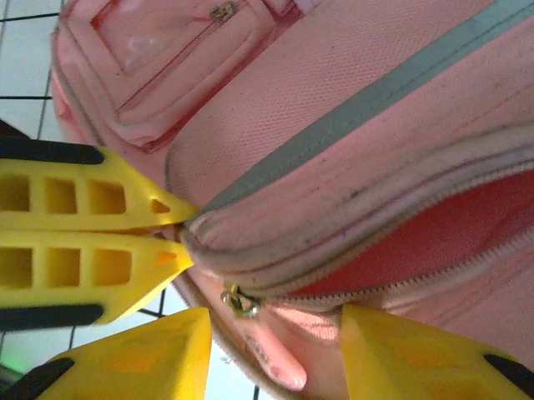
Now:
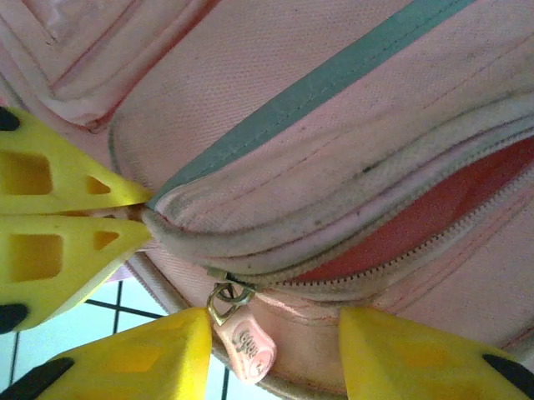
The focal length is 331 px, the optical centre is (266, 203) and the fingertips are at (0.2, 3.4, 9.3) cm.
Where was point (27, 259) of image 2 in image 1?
[105, 269]
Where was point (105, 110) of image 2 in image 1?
[160, 134]
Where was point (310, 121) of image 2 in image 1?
[331, 153]
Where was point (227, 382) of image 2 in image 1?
[257, 398]
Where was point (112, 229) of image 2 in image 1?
[170, 250]
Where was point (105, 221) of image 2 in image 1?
[165, 242]
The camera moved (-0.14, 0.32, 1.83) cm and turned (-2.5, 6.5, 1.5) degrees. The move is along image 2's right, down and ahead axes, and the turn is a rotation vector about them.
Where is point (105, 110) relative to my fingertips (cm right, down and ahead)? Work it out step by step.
In image 1: (160, 134)
Lens distortion: small
With the camera's turn undone = (160, 134) rotated by (2.5, -6.5, -1.5) degrees = (113, 119)
Disparity in y = 119 - 110 = 9 px, too small to triangulate
Estimated depth ≈ 15.9 cm
Right of the camera = (x - centre x) · depth / focal length = (105 - 266) · 15.9 / 331 = -7.7 cm
Down from the camera = (y - centre y) · depth / focal length = (110 - 203) · 15.9 / 331 = -4.5 cm
Offset = (right, down, depth) - fingertips = (-7.7, -4.5, 15.9) - (0.2, 3.4, 9.3) = (-7.9, -7.9, 6.6) cm
Is that point where the fingertips would close? no
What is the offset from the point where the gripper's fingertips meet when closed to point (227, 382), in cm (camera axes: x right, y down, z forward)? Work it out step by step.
In image 1: (257, 398)
Lens distortion: small
With the camera's turn undone = (257, 398) rotated by (2.5, -6.5, -1.5) degrees = (225, 381)
Disparity in x = 225 - 227 = -2 px, too small to triangulate
Estimated depth ≈ 24.2 cm
Right of the camera ≈ -2.9 cm
Down from the camera ≈ 13.3 cm
Offset = (right, down, depth) - fingertips = (-2.9, 13.3, 24.2) - (0.2, 3.4, 9.3) = (-3.1, 9.9, 14.9) cm
Is that point where the fingertips would close? no
